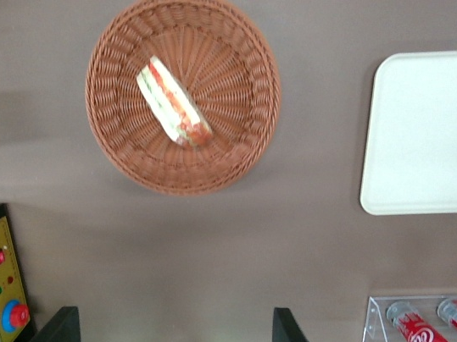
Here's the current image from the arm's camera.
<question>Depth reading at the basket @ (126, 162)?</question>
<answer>53.6 centimetres</answer>
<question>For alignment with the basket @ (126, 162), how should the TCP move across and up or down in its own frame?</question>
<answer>left by 11.0 centimetres, then up by 6.3 centimetres</answer>
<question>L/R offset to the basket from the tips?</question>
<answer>left by 11.0 centimetres</answer>
